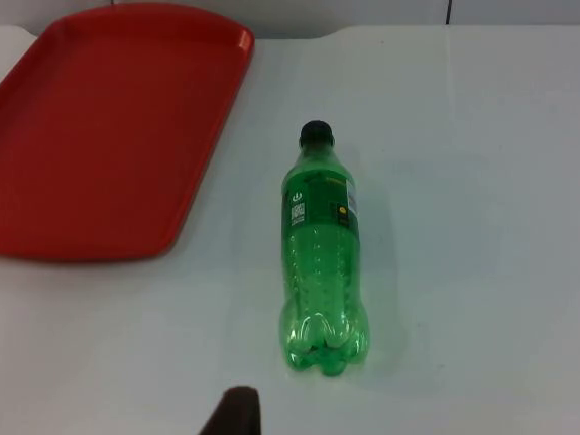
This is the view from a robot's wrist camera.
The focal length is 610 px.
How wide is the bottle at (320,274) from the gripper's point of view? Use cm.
5.8 centimetres.
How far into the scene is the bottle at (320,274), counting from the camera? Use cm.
42.9 centimetres.
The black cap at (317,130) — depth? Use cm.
54.7 centimetres.
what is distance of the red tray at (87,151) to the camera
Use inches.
24.0 inches.
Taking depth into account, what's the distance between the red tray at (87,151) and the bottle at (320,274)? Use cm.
30.8 centimetres.
